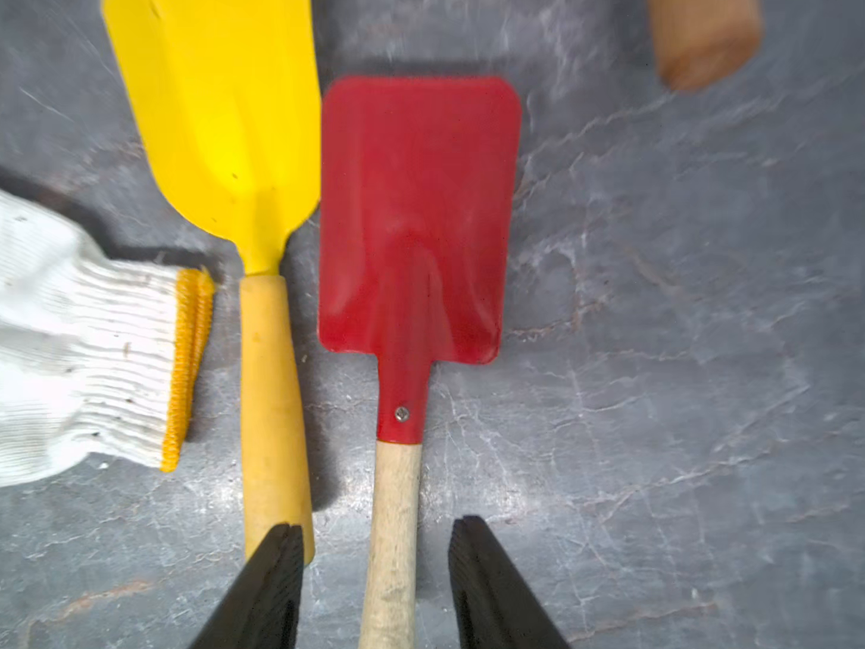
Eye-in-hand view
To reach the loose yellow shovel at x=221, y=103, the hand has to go left.
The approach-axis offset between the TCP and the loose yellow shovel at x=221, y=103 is 10.7 cm.
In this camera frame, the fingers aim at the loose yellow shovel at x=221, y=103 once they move up.
